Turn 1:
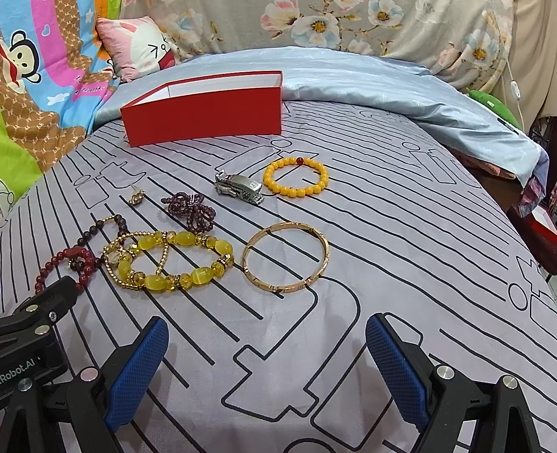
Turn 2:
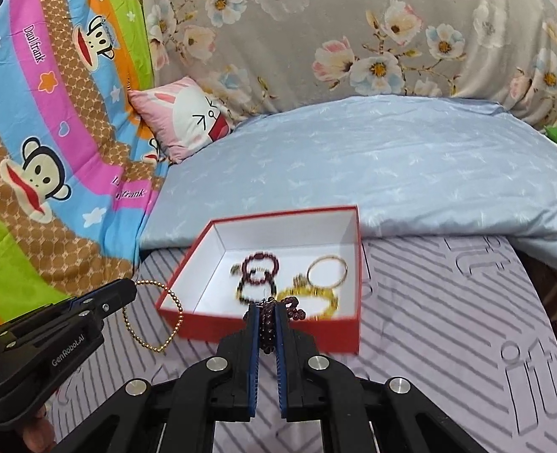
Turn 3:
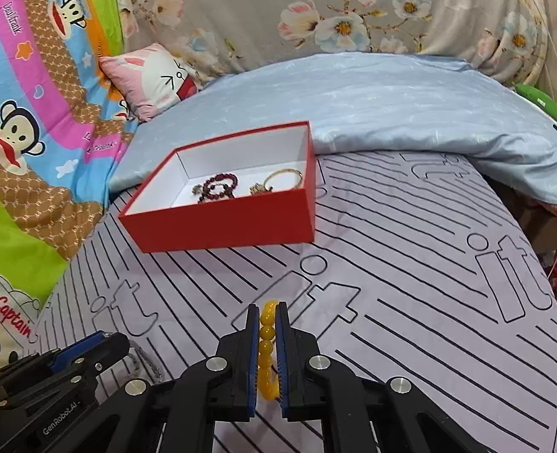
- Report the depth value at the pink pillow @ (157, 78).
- 31.9 inches
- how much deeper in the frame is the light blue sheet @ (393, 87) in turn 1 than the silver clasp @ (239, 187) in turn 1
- 13.3 inches
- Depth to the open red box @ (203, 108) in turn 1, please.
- 12.0 inches
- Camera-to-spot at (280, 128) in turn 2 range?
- 35.7 inches
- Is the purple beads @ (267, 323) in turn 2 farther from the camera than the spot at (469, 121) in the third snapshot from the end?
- no
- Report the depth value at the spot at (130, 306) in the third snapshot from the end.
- 5.5 inches
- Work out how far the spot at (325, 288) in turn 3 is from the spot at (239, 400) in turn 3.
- 6.6 inches
